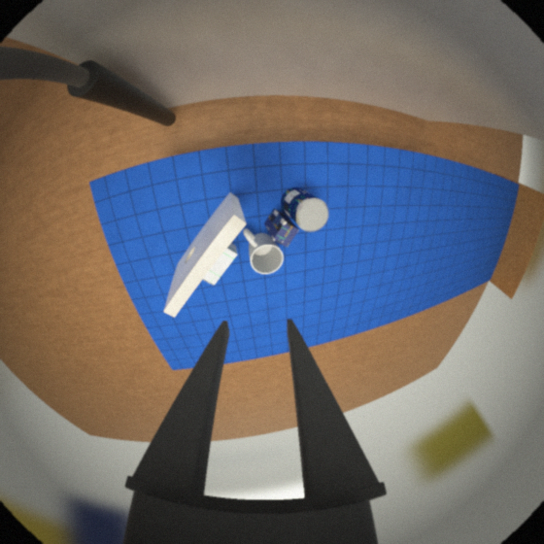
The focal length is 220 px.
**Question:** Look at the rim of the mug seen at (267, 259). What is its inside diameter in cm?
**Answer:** about 6.6 centimetres

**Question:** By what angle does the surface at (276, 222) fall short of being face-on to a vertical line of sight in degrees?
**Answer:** about 90°

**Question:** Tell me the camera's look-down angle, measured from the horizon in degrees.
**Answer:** about 56°

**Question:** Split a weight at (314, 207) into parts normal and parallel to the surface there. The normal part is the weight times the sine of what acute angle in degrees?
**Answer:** about 90°

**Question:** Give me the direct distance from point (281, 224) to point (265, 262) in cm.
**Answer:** about 12.7 centimetres

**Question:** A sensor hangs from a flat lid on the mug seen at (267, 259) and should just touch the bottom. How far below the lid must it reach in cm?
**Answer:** about 7.7 centimetres

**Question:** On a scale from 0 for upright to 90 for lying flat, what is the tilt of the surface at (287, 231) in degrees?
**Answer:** about 89°

